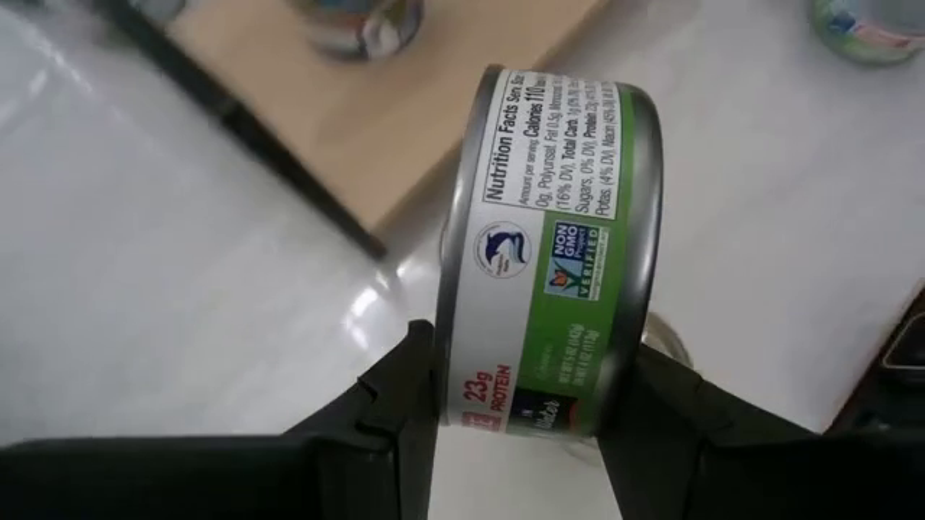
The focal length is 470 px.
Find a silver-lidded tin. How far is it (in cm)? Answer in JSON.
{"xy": [551, 243], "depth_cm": 7.7}
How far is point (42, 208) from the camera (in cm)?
31.0
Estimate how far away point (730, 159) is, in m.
0.326
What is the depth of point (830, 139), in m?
0.331
